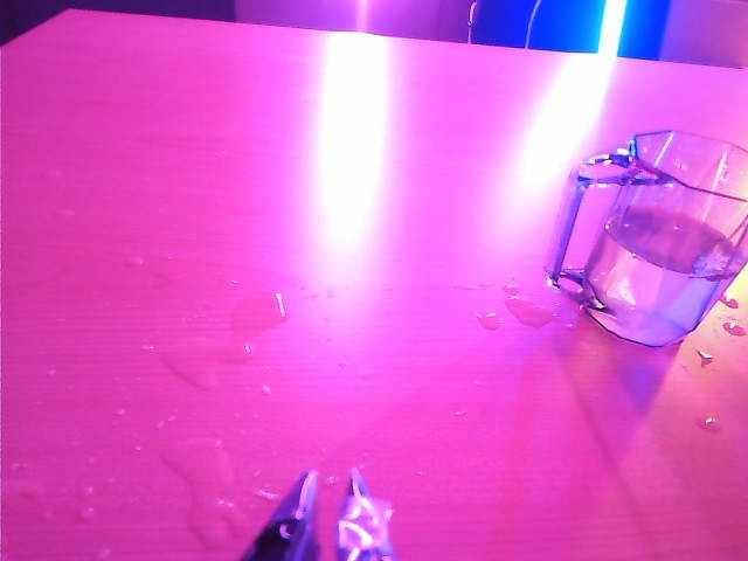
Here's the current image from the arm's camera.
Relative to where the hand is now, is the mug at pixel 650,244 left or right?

right

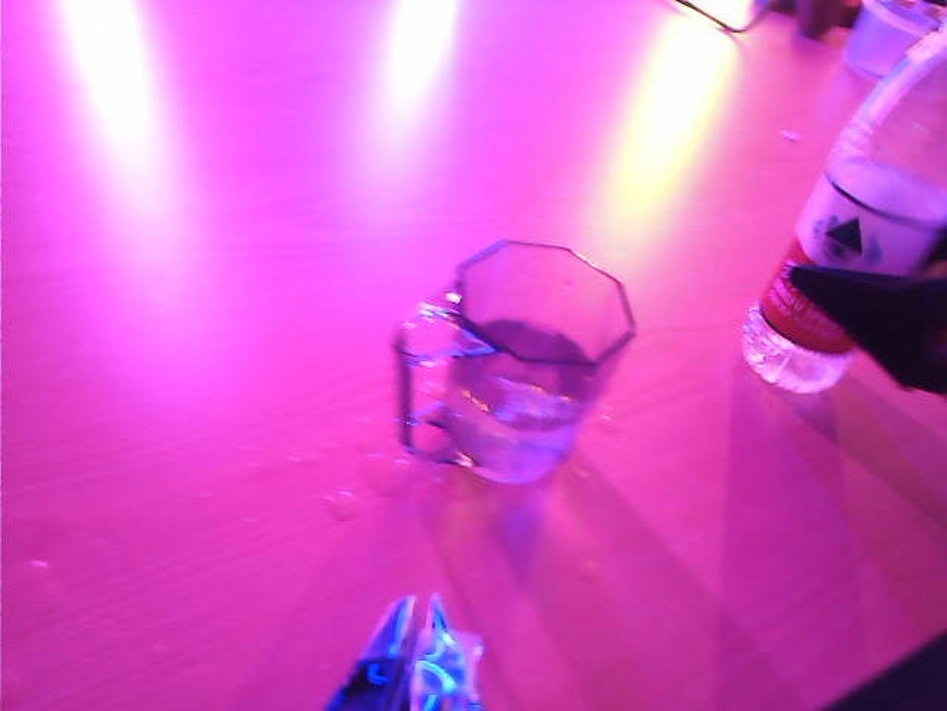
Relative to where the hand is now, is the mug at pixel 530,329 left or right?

right

